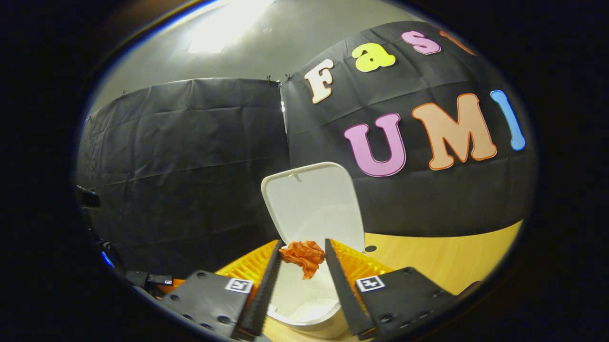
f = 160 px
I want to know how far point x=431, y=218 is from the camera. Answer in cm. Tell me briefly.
Point x=431, y=218 has a depth from the camera of 53.1 cm.
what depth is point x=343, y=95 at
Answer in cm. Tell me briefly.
The depth of point x=343, y=95 is 76.7 cm.
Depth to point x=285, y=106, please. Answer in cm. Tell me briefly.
The estimated depth of point x=285, y=106 from the camera is 119.4 cm.
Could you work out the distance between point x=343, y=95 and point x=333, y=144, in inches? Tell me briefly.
Point x=343, y=95 and point x=333, y=144 are 14.4 in apart.
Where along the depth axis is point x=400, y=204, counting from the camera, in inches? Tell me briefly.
The camera sees point x=400, y=204 at a depth of 25.6 in.
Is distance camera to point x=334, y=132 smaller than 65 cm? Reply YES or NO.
NO.
